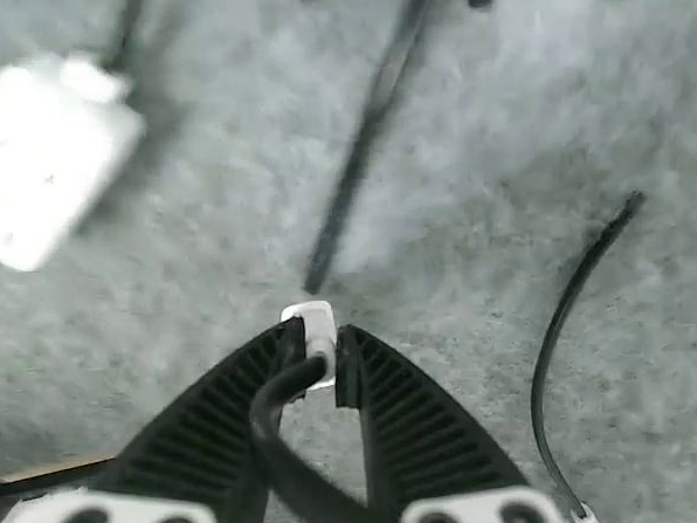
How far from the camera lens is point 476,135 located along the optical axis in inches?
5.41

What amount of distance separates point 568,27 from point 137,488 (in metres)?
0.130

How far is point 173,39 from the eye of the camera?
12.6cm

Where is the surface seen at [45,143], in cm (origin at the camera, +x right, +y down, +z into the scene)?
(-7.4, -2.9, 12.8)

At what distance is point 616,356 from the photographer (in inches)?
6.82

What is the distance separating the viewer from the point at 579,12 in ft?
0.403

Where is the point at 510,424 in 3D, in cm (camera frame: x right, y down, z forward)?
(5.7, 5.7, 18.8)

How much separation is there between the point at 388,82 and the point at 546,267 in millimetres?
72

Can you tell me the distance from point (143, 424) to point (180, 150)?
0.106 metres

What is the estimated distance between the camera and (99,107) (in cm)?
12.9

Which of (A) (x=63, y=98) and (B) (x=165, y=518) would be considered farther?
(A) (x=63, y=98)

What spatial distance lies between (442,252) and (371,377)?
5.6 cm

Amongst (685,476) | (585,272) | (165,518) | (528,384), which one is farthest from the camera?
(685,476)

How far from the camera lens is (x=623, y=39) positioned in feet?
0.413

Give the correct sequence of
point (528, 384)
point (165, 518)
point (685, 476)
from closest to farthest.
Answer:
point (165, 518) < point (528, 384) < point (685, 476)

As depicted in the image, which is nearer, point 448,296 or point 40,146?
point 40,146

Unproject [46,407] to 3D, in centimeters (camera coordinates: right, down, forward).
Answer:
(-10.7, 5.1, 18.8)

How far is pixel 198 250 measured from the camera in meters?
0.155

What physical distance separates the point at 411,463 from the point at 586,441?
131 mm

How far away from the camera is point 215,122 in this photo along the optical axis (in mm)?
136

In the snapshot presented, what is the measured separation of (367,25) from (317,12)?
1.2cm

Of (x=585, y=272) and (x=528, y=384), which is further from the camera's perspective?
(x=528, y=384)

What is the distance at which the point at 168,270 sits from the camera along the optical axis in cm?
15.8
